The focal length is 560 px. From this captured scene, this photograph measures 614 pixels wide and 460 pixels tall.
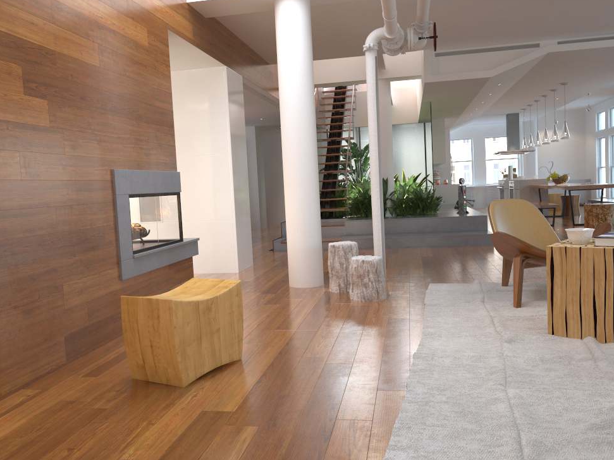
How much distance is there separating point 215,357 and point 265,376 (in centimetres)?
29

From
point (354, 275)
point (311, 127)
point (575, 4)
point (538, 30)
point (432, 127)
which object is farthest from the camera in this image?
point (432, 127)

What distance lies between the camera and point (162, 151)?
4.41 metres

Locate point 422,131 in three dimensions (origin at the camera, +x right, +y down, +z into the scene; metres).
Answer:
(2.70, -2.30, 13.12)

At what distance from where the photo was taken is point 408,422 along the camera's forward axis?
6.96 feet

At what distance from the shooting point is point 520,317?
142 inches

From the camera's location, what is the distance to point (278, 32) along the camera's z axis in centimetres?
502

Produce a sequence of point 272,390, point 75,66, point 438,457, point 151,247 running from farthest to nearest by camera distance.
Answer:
1. point 151,247
2. point 75,66
3. point 272,390
4. point 438,457

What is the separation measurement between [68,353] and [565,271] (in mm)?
2791

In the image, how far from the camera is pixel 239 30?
6285 millimetres

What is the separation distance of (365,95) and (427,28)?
7.89 meters

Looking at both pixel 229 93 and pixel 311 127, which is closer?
pixel 311 127

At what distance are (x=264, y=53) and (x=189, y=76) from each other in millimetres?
1562

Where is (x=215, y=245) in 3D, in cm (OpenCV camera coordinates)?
(-103, 17, 629)

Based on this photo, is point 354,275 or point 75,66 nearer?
point 75,66

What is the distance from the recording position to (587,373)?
8.36 ft

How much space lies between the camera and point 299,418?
2.23 m

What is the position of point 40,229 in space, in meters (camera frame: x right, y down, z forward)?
(-1.39, 0.00, 2.92)

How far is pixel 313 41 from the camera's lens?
693 centimetres

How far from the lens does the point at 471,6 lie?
19.2 feet

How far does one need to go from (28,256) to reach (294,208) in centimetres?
263

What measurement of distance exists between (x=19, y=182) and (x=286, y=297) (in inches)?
96.7

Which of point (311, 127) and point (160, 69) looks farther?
point (311, 127)
